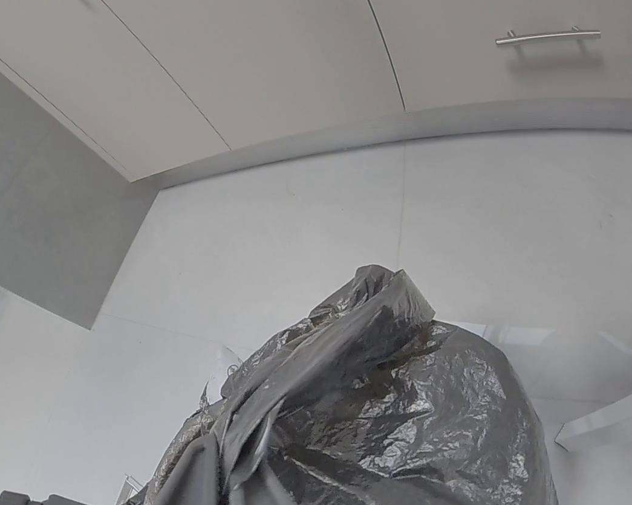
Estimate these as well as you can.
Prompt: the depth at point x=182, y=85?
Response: 53.2 centimetres

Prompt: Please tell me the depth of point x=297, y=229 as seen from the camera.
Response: 63.3 centimetres

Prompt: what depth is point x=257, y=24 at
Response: 41.9 centimetres

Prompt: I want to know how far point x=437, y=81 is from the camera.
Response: 45.5 centimetres

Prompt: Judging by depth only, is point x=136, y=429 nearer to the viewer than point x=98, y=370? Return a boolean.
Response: True

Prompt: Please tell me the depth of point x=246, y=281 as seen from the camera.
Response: 60.7 centimetres

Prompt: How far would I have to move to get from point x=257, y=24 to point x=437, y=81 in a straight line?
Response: 28.1 centimetres

